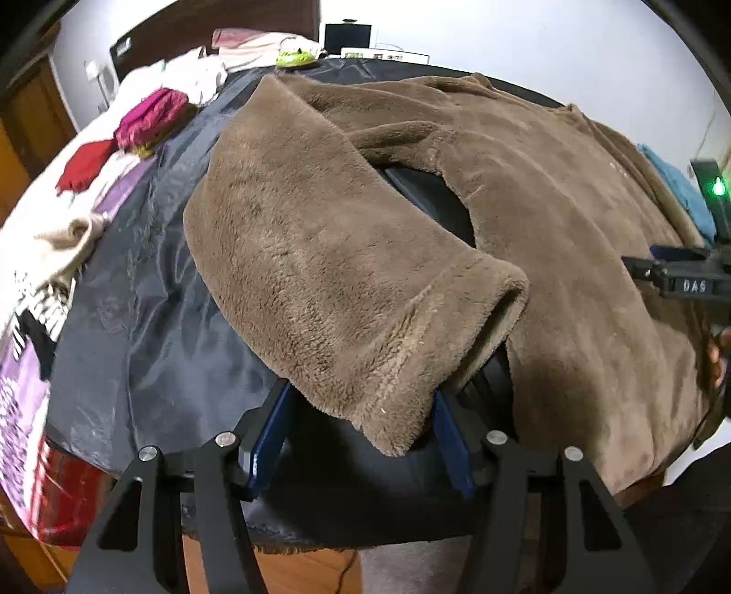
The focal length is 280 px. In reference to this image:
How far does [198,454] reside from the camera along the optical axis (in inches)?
2.44

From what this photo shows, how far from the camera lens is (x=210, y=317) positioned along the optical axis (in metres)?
0.134

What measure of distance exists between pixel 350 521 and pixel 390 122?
26.9cm

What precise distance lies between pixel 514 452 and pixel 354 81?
1.436ft

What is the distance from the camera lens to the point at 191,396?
0.115m

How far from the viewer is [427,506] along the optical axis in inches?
3.74

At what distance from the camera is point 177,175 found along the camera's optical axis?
0.619 feet

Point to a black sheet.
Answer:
[137,320]

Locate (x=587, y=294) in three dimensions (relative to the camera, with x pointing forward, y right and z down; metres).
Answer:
(0.130, 0.142, -0.010)

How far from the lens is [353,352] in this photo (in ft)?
0.356

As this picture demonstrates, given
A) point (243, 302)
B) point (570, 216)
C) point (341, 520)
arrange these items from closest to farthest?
1. point (341, 520)
2. point (243, 302)
3. point (570, 216)

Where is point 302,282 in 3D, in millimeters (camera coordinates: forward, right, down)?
(118, -24, -12)

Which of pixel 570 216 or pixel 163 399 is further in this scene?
pixel 570 216

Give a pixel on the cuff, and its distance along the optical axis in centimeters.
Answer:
(411, 375), 9.9 centimeters

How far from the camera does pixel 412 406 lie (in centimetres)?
9.8

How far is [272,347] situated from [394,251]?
0.070 m

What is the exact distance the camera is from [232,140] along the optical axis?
0.145 m

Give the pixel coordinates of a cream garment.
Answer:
[69, 238]

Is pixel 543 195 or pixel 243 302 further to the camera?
pixel 543 195

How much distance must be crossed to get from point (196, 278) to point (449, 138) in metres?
0.210
